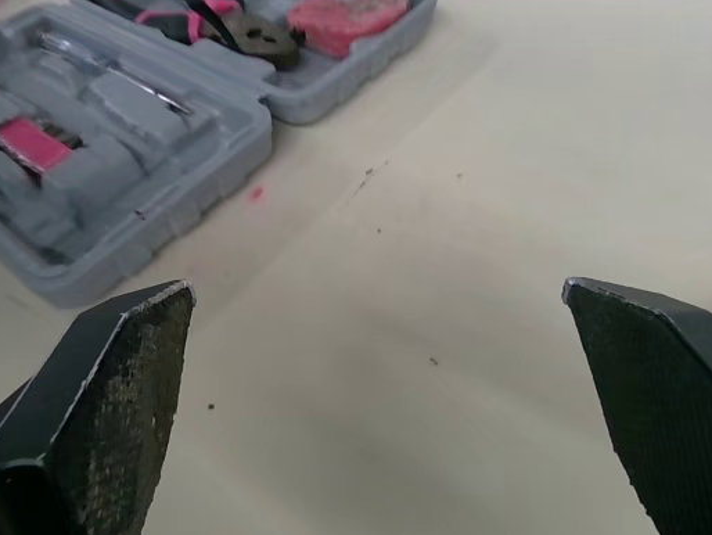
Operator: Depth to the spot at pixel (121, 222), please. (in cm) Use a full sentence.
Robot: The camera is separated from the spot at pixel (121, 222) by 21.4 cm.
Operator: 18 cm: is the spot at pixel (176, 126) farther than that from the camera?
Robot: Yep.
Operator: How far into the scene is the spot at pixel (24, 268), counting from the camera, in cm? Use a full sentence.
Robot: The spot at pixel (24, 268) lies at roughly 19.2 cm from the camera.
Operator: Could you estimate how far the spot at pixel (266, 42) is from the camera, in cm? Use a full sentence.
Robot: Relative to the camera, the spot at pixel (266, 42) sits at a depth of 27.1 cm.
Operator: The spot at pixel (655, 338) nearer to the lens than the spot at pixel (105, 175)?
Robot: Yep.
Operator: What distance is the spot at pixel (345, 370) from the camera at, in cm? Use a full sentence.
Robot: In this image, the depth of the spot at pixel (345, 370) is roughly 17.8 cm.
